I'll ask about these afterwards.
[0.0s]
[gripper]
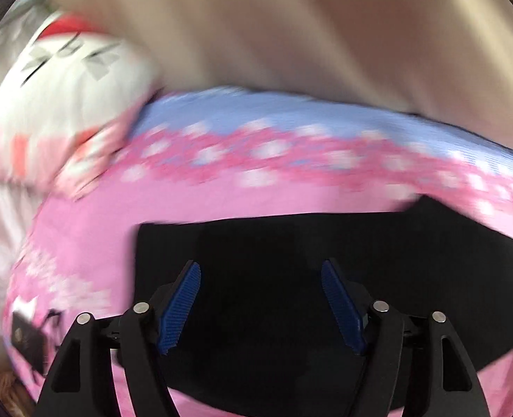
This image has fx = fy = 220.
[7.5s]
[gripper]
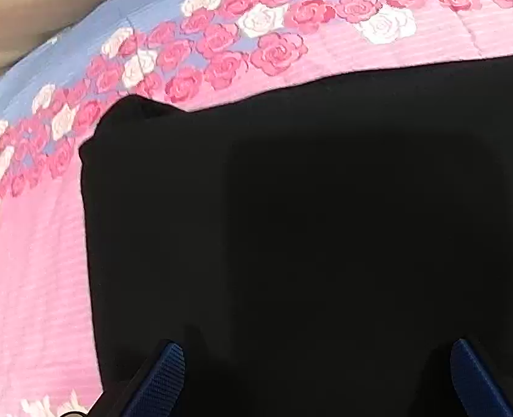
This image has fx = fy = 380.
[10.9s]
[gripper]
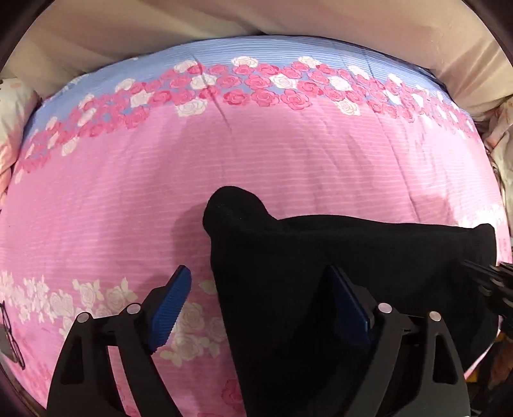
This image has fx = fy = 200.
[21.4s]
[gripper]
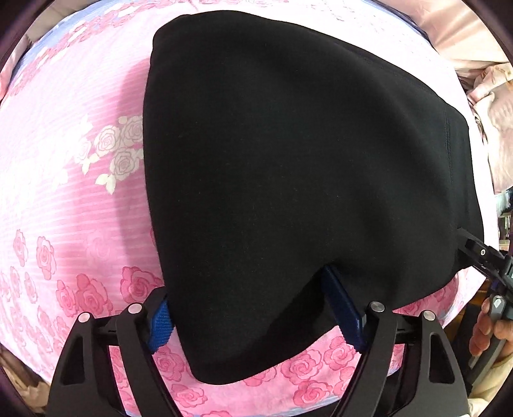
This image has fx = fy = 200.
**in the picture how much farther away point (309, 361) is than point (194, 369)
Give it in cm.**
3.4 cm.

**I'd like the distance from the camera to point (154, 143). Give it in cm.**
9.9 cm.

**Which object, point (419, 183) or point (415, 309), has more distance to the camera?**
Point (415, 309).

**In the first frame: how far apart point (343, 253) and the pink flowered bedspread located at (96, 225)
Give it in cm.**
37.6 cm.

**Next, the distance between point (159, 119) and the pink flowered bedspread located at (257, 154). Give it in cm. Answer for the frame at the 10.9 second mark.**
14.2 cm.

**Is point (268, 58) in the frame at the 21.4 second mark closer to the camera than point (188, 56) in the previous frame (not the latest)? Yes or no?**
Yes.

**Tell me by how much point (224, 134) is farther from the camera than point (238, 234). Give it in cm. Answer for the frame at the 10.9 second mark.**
6.3 cm.

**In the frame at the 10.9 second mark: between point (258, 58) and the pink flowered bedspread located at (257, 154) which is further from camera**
Point (258, 58).

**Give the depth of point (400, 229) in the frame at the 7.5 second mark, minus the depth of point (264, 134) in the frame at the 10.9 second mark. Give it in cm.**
-7.6 cm.

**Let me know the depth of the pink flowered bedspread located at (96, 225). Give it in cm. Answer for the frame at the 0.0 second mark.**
29.5 cm.

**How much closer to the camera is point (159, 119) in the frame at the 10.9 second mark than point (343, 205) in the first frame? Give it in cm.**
6.5 cm.

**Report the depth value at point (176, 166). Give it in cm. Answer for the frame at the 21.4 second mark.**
9.7 cm.

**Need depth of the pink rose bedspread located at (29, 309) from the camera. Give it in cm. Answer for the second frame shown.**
29.0 cm.

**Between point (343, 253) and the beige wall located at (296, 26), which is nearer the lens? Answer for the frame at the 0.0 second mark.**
Point (343, 253).

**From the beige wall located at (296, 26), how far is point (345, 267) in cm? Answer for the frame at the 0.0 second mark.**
37.0 cm.

